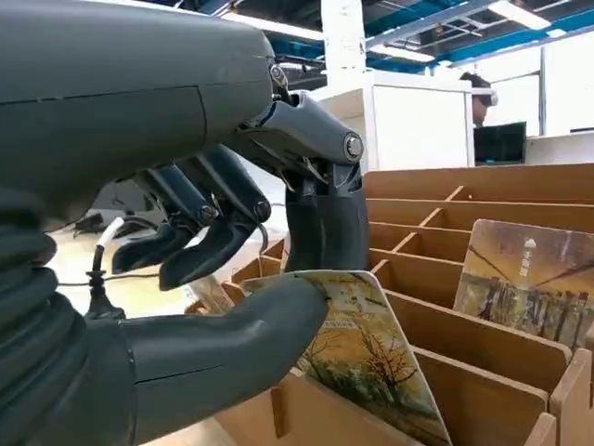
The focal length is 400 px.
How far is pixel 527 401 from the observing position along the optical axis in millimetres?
105

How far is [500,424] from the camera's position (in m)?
0.113

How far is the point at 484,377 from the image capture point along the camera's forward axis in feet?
0.372

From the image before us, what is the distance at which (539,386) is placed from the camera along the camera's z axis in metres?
0.120

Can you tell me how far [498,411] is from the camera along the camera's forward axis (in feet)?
0.368

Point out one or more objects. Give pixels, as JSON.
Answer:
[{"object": "picture card", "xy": [368, 363]}]
